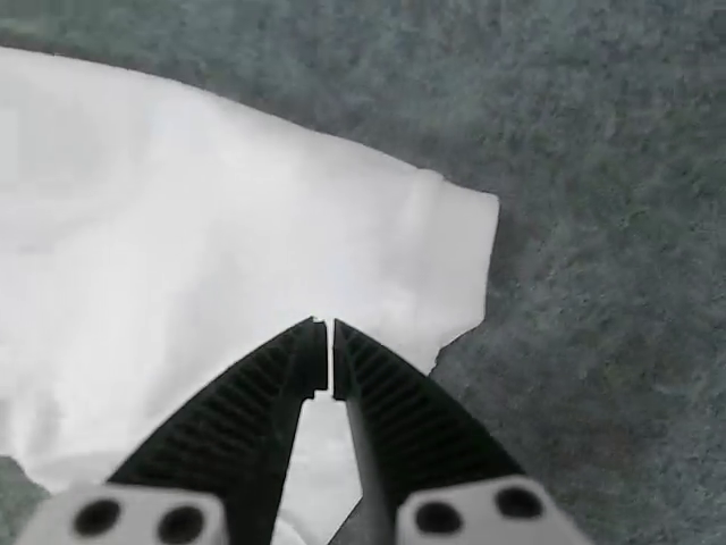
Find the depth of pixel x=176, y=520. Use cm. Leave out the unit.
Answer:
7.3
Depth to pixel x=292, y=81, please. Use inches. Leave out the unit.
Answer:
6.3
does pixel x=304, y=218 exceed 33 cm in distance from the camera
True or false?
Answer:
false
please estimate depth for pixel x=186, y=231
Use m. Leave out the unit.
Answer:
0.177
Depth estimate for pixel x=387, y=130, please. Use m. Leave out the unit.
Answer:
0.165
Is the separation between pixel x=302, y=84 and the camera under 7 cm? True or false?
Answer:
false
